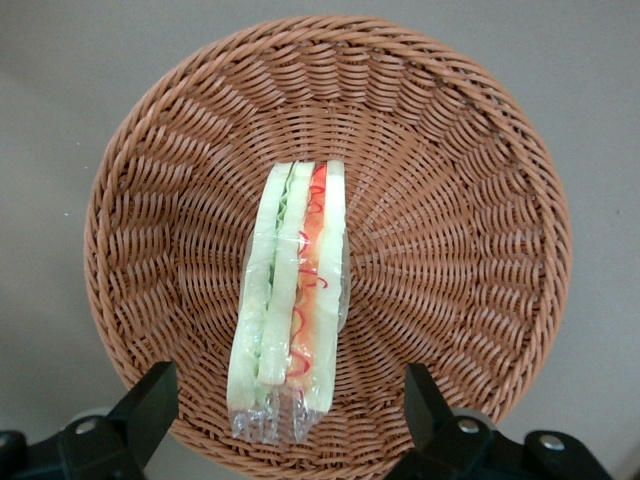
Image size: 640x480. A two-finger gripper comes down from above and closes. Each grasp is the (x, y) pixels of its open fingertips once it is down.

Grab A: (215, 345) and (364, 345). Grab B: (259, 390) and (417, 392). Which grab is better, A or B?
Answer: A

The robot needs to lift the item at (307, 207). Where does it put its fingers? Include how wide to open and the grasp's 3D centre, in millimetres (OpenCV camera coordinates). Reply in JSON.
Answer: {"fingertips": [[211, 308], [372, 314]], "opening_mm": 81, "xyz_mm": [-16, 33, 194]}

